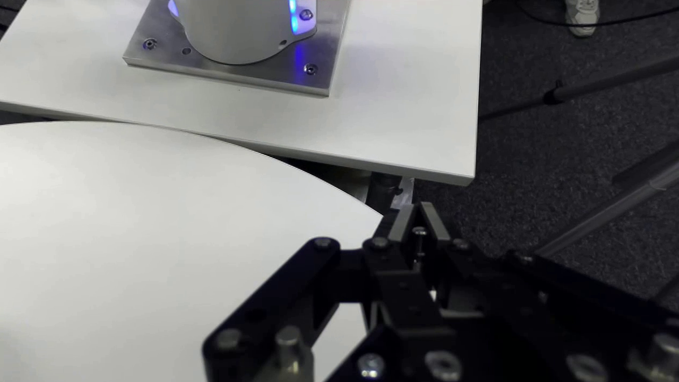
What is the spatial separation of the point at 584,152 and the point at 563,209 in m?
0.23

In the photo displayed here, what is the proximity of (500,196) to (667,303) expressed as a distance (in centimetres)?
51.6

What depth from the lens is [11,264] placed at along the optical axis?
0.35 m

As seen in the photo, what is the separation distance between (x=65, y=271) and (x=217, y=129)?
205 millimetres

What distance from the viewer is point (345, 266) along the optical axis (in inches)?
5.06

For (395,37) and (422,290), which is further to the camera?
(395,37)

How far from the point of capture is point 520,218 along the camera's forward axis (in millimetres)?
1136

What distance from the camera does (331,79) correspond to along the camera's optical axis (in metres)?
0.43

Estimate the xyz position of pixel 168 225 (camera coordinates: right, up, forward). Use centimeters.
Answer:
(-17.4, -3.5, 37.1)

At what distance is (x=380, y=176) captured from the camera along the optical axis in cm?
46.4

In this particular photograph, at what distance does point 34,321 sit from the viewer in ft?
1.10

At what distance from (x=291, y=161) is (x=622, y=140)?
4.195 ft

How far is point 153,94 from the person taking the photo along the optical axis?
1.413ft

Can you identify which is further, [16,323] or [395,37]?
[395,37]

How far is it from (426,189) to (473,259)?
42.29 inches

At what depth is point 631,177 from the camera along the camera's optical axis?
21.68 inches

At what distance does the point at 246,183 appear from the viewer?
1.272 ft

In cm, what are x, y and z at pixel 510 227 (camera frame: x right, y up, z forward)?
(51.7, -11.2, 112.5)

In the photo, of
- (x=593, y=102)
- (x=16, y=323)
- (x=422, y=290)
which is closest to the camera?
(x=422, y=290)

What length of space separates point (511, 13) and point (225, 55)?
4.621 feet

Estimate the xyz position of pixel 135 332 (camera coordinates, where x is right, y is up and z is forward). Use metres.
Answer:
(-0.186, -0.129, 0.334)

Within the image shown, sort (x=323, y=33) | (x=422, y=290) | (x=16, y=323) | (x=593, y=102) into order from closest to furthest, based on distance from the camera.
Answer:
(x=422, y=290) < (x=16, y=323) < (x=323, y=33) < (x=593, y=102)

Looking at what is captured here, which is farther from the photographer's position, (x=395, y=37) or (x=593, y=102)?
(x=593, y=102)
